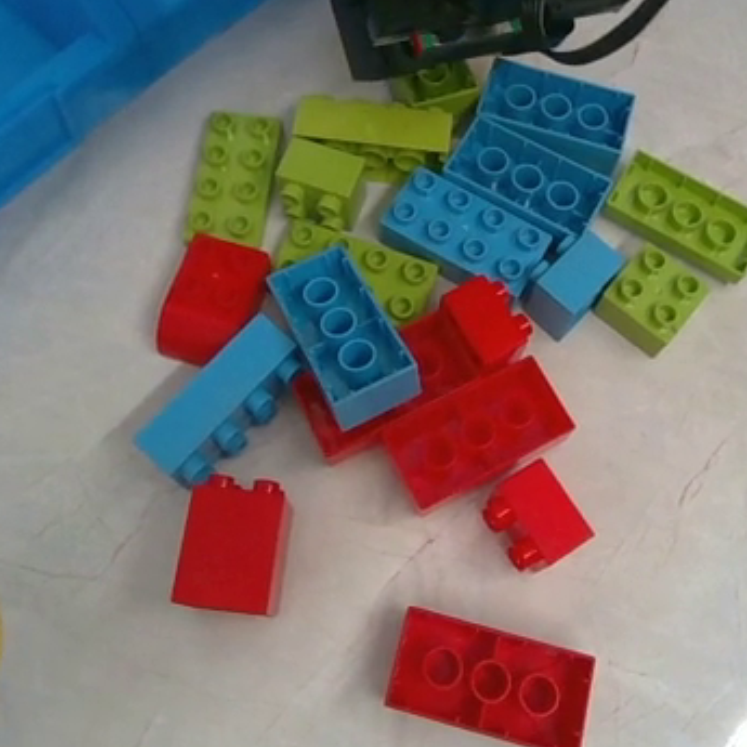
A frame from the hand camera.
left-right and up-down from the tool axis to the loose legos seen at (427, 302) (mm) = 5 right, 89 down
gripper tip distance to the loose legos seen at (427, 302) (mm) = 257
